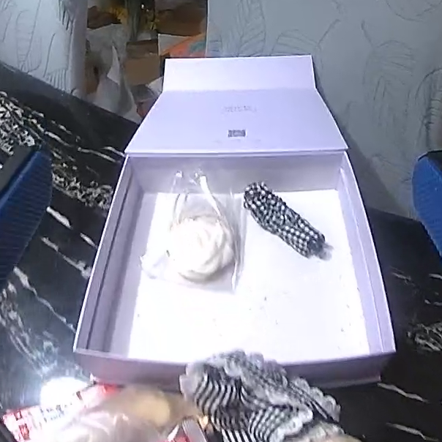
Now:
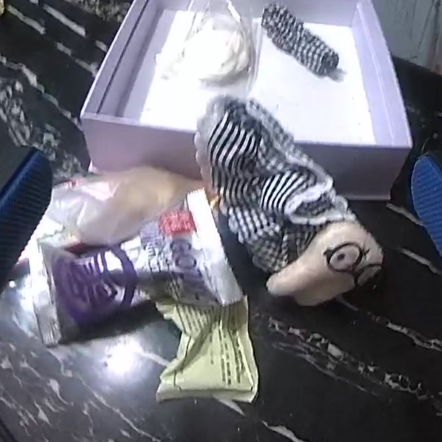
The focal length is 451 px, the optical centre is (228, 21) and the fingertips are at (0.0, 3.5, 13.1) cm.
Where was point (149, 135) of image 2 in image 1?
[140, 366]
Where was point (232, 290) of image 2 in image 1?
out of view
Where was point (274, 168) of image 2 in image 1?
[257, 406]
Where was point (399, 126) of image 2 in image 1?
[385, 324]
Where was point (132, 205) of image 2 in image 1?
[133, 431]
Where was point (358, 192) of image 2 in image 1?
[349, 380]
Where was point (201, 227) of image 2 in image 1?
out of view
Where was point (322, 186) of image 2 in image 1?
[304, 415]
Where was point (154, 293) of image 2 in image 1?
out of view
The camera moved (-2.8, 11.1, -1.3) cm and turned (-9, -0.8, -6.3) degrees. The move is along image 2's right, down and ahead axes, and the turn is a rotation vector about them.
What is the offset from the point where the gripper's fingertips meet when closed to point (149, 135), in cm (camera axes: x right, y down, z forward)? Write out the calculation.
Match in image 1: (140, 366)
Lens distortion: too large to triangulate
Depth by eye ≈ 28.2 cm
Right of the camera ≈ -5.1 cm
Down from the camera ≈ 7.4 cm
Offset = (right, down, depth) - fingertips = (-5.1, 7.4, 28.2) - (0.0, 3.5, 13.1) = (-5.1, 3.9, 15.1) cm
Between the fingers? no
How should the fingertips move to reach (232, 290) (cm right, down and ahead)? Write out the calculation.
Match in image 1: out of view, so can't triangulate
Depth by eye ≈ 20.7 cm
Right of the camera ≈ 0.2 cm
Down from the camera ≈ 14.2 cm
Offset = (right, down, depth) - fingertips = (0.2, 14.2, 20.7) - (0.0, 3.5, 13.1) = (0.2, 10.7, 7.6) cm
Between the fingers? no
